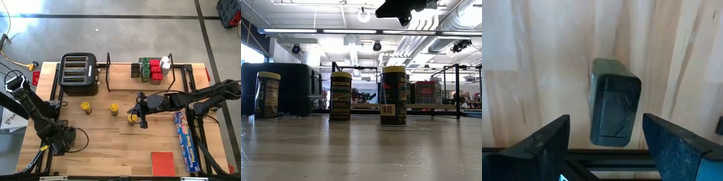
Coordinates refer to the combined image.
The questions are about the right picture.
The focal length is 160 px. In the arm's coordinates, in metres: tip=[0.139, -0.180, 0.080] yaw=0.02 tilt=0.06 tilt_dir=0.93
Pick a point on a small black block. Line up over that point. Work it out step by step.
Small black block: pixel (614, 102)
Spot straight below the gripper: (603, 118)
Gap right in the picture ≈ 0.007 m
Gap up in the picture ≈ 0.011 m
Picture right, in the arm's axes = (cos(yaw), sin(yaw)) = (cos(0.02), sin(0.02)) = (1.000, 0.020)
Picture up, in the arm's axes = (-sin(yaw), cos(yaw)) = (-0.020, 1.000)
Move = gap right × picture right + gap up × picture up = 0.007 × (1.000, 0.020) + 0.011 × (-0.020, 1.000) = (0.007, 0.011) m
Goal = tip + move = (0.139, -0.180) + (0.007, 0.011) = (0.146, -0.169) m
Length of the move = √(0.007² + 0.011²) = 0.013 m
Already lined up (within 0.02 m)? 0.013 < 0.02, so yes
